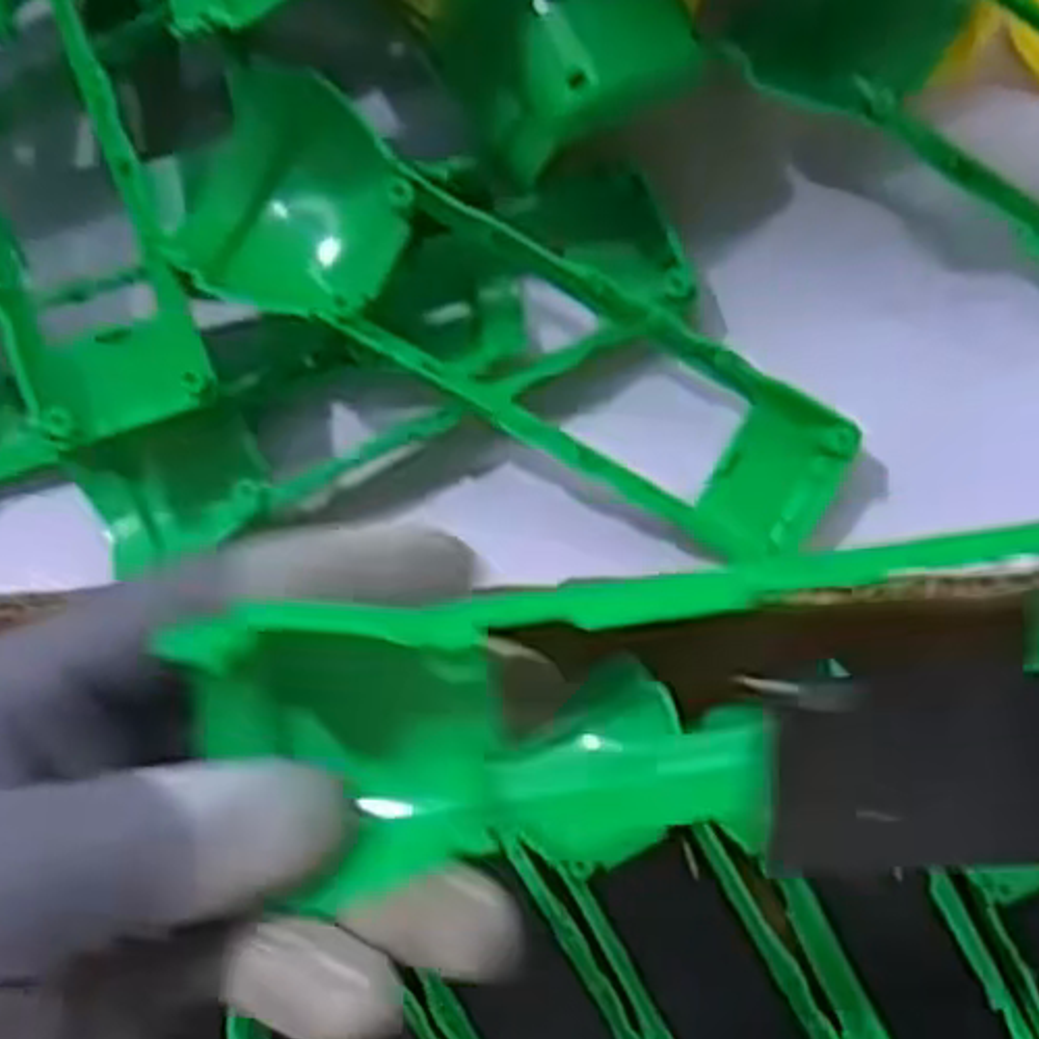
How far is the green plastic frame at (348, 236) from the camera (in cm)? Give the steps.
Opposite edges: (204, 160), (840, 492)
Actual span ~ 16.9 cm
Span in pixels = sqrt((840 - 204)**2 + (492 - 160)**2) = 717 px
Focal length ~ 1340 px
Distance from the camera = focal length * actual span / span in pixels = 1340 * 16.9 / 717 = 31.6 cm
